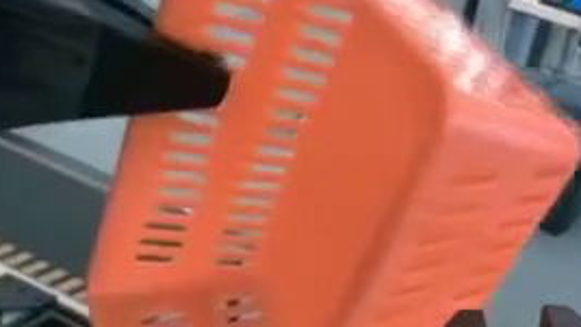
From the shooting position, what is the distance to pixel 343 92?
8.63 inches

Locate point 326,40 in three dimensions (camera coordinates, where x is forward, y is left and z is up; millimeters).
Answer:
(215, -12, 37)

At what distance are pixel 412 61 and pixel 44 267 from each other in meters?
2.122

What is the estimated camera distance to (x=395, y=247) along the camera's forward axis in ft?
0.406

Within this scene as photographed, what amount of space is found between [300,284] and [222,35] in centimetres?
8.5

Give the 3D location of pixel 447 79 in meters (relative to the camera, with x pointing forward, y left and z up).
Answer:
(0.112, -0.025, 0.014)

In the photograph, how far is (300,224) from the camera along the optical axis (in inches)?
9.38

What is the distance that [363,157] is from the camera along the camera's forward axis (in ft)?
0.718

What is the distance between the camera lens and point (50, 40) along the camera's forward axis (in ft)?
0.617

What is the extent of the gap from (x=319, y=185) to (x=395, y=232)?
4.35 inches

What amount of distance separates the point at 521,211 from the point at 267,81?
10.1cm

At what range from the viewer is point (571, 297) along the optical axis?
2469mm

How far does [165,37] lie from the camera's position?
0.665ft

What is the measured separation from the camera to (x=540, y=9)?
3.043m

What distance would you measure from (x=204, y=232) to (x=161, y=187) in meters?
0.023

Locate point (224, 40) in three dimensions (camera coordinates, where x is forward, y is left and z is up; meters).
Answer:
(0.210, 0.017, 0.035)

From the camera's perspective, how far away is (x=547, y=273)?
2618 millimetres

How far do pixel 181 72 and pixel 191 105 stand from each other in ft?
0.037
